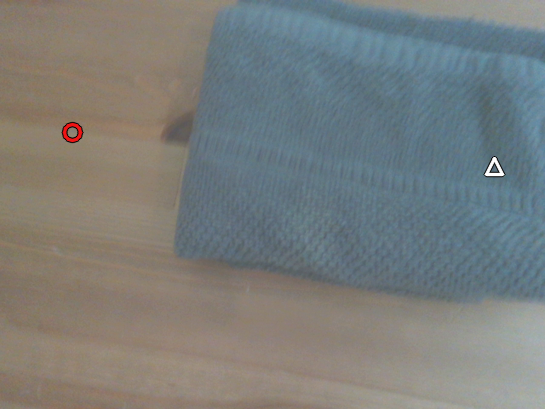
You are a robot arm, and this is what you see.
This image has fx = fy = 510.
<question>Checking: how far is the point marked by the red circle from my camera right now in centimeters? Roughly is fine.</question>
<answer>Looks like 33 centimetres.</answer>
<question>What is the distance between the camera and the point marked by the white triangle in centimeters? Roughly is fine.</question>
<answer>That's 30 centimetres.</answer>
